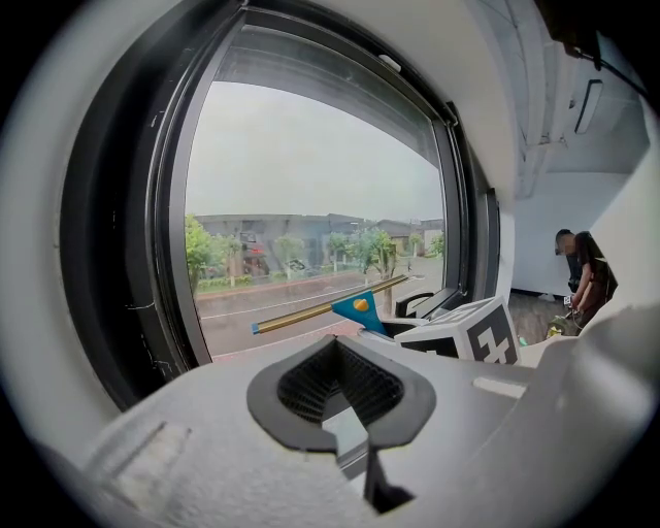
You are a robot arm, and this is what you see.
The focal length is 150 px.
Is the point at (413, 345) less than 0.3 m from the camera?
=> yes
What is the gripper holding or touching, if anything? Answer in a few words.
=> a squeegee with a blue handle
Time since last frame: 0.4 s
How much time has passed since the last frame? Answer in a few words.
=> 0.4 seconds
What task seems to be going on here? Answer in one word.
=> cleaning
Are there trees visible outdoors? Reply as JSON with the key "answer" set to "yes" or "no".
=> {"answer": "yes"}
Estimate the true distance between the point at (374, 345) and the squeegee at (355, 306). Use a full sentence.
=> The vector from the point at (374, 345) to the squeegee at (355, 306) has a length of 0.174 m.
